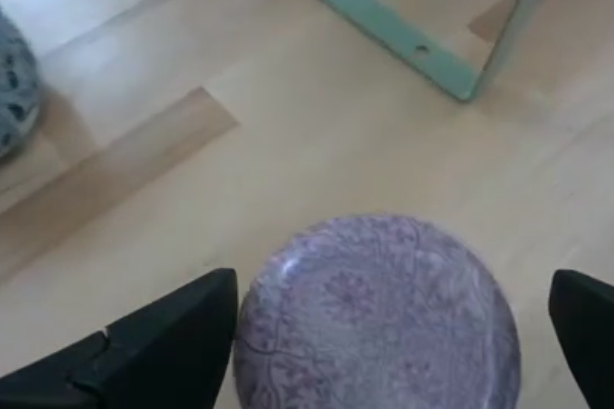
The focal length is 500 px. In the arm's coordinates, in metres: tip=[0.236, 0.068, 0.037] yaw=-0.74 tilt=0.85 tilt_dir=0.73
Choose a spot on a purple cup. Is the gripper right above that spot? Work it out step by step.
Purple cup: pixel (375, 325)
Spot straight below the gripper: (397, 289)
Error right in the image: about -0.008 m
Error up in the image: about -0.012 m
Image right, in the arm's axes = (cos(yaw), sin(yaw)) = (cos(-0.74), sin(-0.74)) = (0.738, -0.674)
Image up, in the arm's axes = (-sin(yaw), cos(yaw)) = (0.674, 0.738)
Move = error right * image right + error up * image up = -0.008 * (0.738, -0.674) + (-0.012) * (0.674, 0.738) = (-0.014, -0.003) m
Target = tip + move = (0.236, 0.068) + (-0.014, -0.003) = (0.222, 0.065) m
Length of the move = sqrt((-0.014)^2 + (-0.003)^2) = 0.014 m
Lined up (within 0.02 m)? 0.014 < 0.02, so yes
